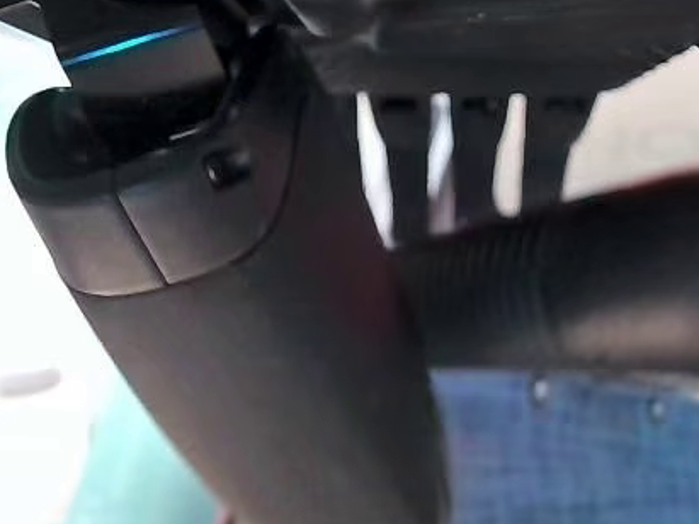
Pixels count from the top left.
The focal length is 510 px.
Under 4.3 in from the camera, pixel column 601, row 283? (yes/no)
yes
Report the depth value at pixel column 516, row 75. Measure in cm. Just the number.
7.2
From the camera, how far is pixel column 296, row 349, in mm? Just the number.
71
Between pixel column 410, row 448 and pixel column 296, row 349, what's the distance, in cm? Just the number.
3.1
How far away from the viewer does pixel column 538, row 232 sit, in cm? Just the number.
8.4
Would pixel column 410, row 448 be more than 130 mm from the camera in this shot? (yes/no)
no
